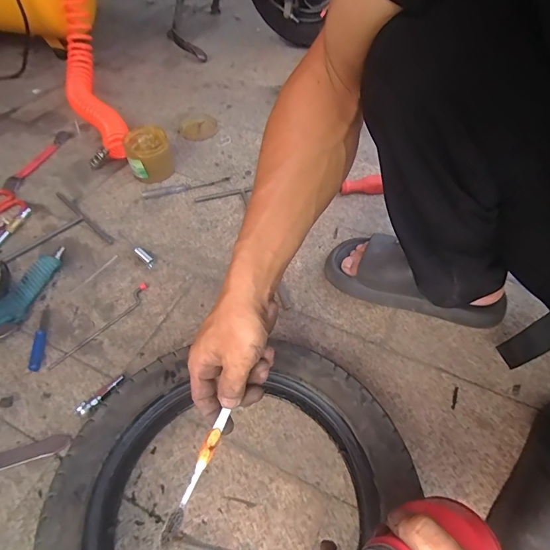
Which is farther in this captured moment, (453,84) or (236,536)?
(236,536)

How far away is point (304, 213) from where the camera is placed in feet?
1.15

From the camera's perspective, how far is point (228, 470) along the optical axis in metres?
0.43

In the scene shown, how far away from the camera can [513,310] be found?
1.864 feet

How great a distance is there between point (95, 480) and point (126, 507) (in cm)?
6.8

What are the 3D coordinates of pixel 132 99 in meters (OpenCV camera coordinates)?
(-0.343, -0.423, 0.914)

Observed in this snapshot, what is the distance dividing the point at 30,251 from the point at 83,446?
38.2cm

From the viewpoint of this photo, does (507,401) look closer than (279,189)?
No

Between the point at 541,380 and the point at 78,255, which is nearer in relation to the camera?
the point at 541,380

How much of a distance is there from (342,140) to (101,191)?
0.54 metres

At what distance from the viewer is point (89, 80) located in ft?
2.87

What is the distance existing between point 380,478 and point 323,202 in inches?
10.73

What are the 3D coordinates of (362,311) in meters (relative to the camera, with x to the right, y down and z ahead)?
(0.130, 0.054, 0.566)

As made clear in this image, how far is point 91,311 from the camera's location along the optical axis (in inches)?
22.01

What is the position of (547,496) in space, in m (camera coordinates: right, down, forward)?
(0.261, 0.213, 0.364)

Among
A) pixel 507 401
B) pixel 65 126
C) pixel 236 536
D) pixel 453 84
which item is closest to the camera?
pixel 453 84

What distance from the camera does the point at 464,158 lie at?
0.26m

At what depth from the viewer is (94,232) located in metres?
0.65

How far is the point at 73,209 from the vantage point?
2.233 ft

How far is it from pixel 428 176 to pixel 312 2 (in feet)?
3.21

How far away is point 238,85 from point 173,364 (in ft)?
2.69

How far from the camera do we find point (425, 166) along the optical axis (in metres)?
0.28

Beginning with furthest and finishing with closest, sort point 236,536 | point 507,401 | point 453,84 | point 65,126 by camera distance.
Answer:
point 65,126 > point 507,401 > point 236,536 > point 453,84
